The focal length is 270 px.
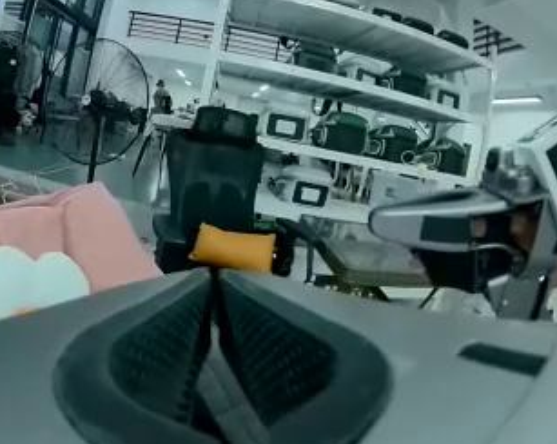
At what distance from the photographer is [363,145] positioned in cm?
174.1

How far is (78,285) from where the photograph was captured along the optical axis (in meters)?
0.45

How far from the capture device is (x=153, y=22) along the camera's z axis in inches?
195.96

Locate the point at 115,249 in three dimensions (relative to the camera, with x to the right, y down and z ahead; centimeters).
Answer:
(-34.6, 7.7, 54.4)

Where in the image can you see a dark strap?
(240, 432)

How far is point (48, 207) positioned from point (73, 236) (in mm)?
83

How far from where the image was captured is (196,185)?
1239 mm

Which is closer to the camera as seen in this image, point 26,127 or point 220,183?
point 220,183

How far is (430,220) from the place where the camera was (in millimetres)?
202

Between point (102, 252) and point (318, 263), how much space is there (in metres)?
1.35

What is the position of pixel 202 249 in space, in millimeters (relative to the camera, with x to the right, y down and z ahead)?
(-340, 133, 1250)

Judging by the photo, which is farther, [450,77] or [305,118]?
[450,77]

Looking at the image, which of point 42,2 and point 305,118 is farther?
point 42,2

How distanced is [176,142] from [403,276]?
1.11 m

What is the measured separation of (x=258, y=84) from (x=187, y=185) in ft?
3.83

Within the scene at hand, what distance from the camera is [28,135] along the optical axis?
2938mm

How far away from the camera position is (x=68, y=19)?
3448mm

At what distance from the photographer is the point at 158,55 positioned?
17.680 feet
